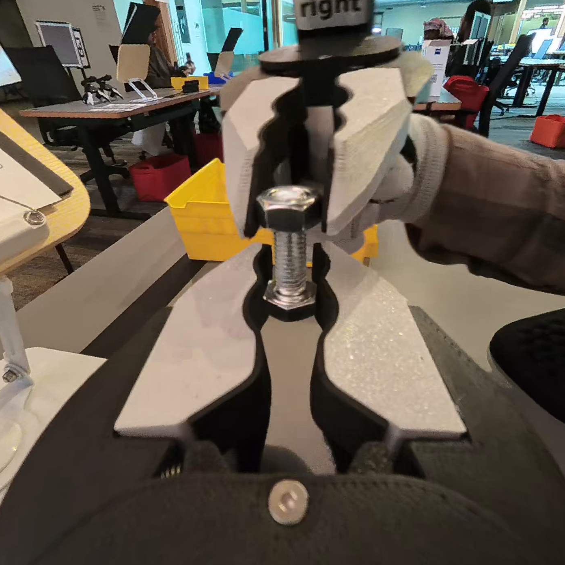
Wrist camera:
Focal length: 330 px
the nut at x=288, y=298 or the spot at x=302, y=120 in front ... nut at x=288, y=298
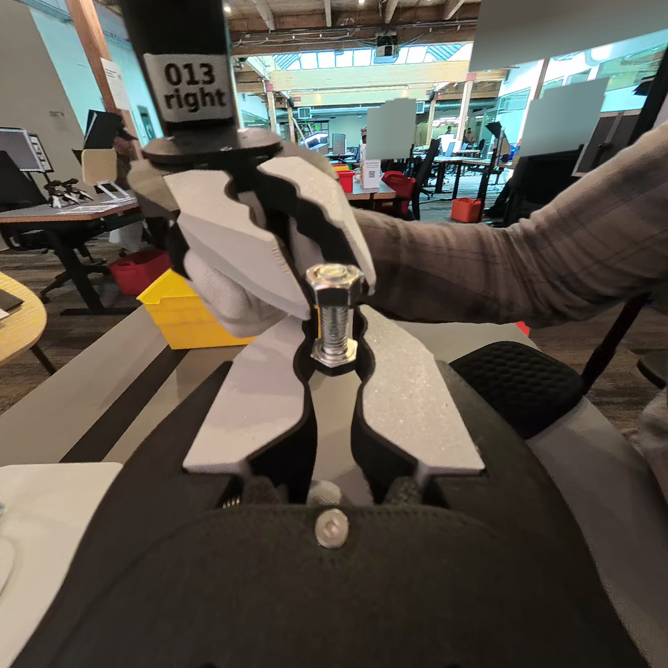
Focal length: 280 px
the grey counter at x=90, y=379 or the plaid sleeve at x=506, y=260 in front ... plaid sleeve
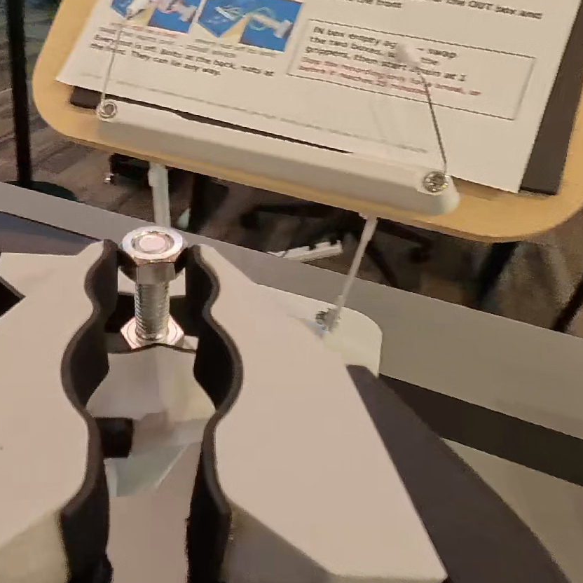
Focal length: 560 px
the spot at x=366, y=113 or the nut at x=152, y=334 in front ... nut at x=152, y=334
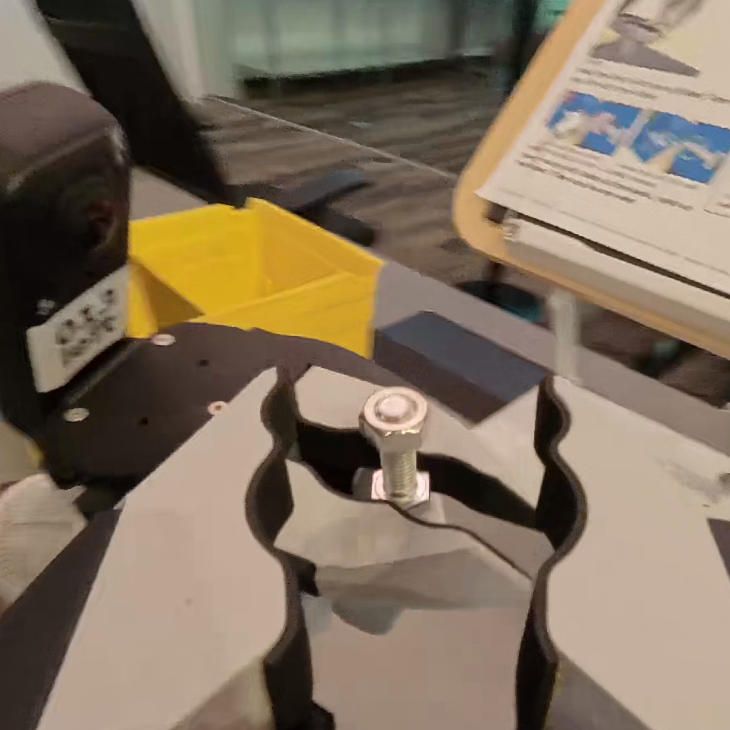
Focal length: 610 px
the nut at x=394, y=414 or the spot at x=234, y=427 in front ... spot at x=234, y=427
